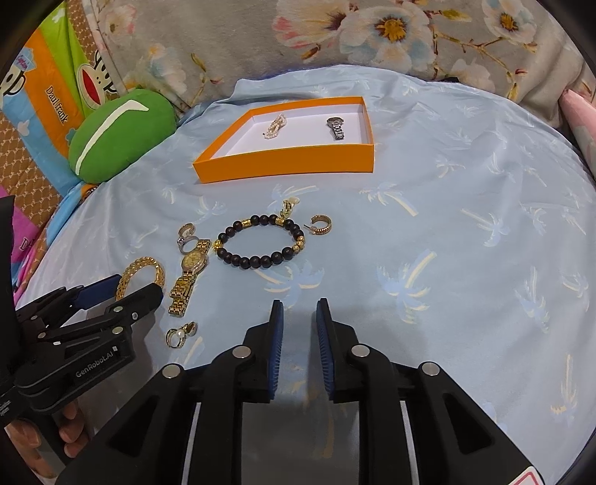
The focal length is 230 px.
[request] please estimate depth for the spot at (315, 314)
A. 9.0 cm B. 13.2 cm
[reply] B
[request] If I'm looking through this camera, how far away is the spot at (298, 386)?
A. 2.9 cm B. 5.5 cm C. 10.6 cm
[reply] C
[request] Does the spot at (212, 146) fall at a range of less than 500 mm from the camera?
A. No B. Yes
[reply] B
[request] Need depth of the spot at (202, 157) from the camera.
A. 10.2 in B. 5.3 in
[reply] A
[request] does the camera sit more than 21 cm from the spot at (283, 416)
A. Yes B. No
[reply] B
